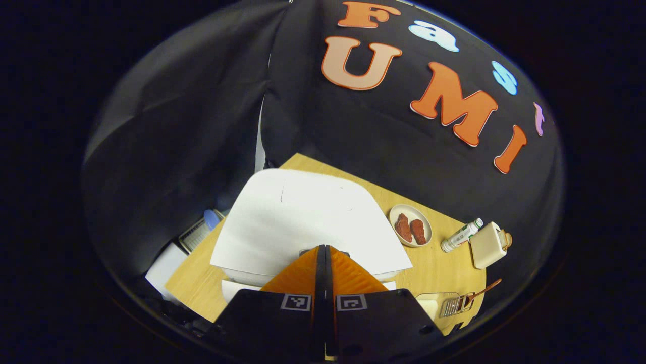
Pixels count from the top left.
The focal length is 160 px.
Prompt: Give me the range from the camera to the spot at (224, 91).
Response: 48.1 cm

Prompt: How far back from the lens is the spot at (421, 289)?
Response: 30.4 cm

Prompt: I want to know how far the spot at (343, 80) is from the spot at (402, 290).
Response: 73.7 cm

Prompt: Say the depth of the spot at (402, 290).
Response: 6.2 cm

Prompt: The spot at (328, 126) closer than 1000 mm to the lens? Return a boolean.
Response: true

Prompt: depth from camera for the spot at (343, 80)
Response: 54.2 cm

